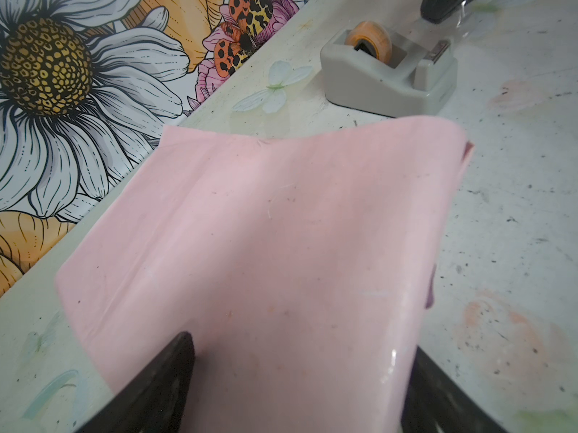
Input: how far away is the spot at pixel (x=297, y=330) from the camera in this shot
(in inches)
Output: ~3.2 inches
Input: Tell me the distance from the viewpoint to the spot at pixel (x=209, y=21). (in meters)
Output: ~0.379 meters
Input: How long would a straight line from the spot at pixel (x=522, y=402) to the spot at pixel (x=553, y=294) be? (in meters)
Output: ~0.052 meters
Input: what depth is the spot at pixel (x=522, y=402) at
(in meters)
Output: ~0.112 meters
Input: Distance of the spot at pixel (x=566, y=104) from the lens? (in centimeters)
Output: ~16.9 centimeters
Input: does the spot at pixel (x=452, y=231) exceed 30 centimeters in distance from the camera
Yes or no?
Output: no
